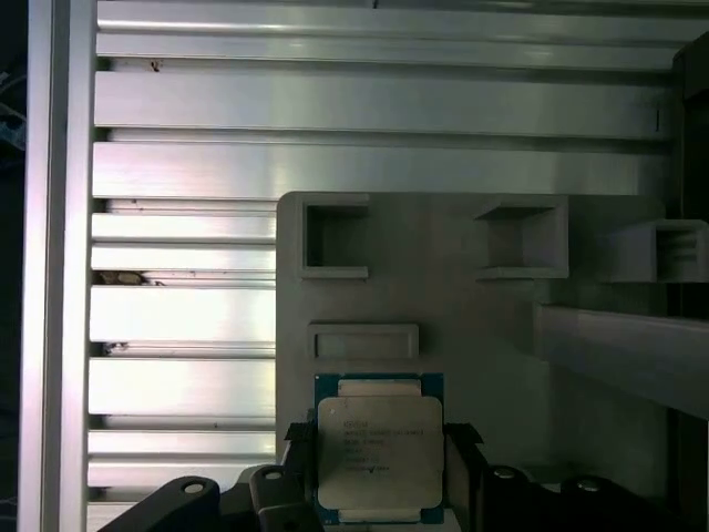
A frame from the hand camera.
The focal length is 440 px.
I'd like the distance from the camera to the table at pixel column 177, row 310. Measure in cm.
24 cm or so.

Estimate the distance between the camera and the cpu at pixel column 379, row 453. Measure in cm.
It's about 14 cm away.

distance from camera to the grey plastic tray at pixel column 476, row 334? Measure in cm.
I'd estimate 24 cm.

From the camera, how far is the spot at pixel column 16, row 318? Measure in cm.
Looks like 101 cm.

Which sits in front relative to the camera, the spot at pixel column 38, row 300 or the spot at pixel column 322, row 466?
That would be the spot at pixel column 322, row 466.

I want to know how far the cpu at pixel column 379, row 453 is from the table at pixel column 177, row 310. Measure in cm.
About 15 cm apart.

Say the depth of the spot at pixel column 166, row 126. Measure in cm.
24 cm from the camera.

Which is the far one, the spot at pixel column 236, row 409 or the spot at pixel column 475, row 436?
That would be the spot at pixel column 236, row 409.

